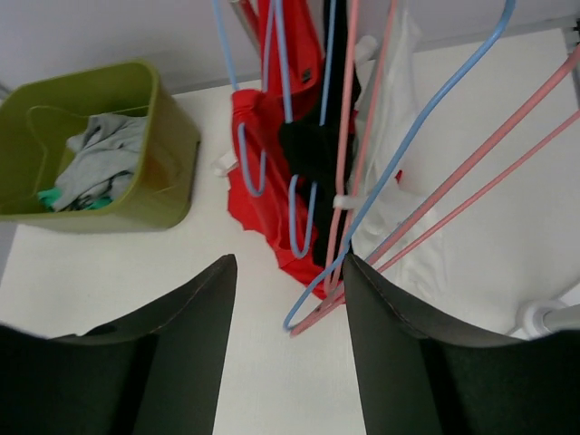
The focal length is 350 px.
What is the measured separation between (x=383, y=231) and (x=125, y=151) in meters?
0.46

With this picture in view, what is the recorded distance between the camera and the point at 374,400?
3.74 inches

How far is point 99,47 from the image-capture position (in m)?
0.69

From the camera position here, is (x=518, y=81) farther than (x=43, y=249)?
No

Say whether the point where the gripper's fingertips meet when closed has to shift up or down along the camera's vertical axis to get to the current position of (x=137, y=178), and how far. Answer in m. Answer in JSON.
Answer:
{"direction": "up", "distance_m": 0.080}

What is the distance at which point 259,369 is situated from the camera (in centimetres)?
54.0

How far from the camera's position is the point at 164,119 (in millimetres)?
578

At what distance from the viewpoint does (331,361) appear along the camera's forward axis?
0.51 metres

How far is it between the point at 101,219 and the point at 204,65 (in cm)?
38.1

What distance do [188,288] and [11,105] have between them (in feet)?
2.66

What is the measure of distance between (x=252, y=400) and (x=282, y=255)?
0.734 ft

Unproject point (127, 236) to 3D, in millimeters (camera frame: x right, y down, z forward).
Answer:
(-324, 30, 697)

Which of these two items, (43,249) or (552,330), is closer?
(552,330)

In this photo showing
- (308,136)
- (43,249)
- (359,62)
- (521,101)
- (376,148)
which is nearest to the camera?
(308,136)

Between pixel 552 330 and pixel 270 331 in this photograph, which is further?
pixel 270 331

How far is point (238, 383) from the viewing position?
54.3 centimetres

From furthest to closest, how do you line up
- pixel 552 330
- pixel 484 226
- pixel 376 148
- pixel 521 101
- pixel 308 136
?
pixel 521 101, pixel 484 226, pixel 552 330, pixel 376 148, pixel 308 136

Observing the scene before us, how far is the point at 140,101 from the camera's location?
68.9 cm

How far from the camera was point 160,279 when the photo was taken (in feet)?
2.11

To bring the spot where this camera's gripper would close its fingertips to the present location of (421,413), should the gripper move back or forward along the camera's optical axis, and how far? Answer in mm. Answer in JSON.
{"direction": "back", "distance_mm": 84}

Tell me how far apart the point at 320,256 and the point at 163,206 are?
0.28m

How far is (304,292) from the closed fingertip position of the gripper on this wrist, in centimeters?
38.0

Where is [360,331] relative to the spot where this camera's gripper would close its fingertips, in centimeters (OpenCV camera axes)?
(2.4, 1.8, -3.6)

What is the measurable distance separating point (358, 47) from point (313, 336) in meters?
0.51

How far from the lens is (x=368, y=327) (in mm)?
103

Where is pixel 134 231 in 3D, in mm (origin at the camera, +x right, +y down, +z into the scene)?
(-307, 19, 691)

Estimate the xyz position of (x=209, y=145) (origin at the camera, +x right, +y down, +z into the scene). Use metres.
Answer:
(-0.161, -0.152, 0.702)
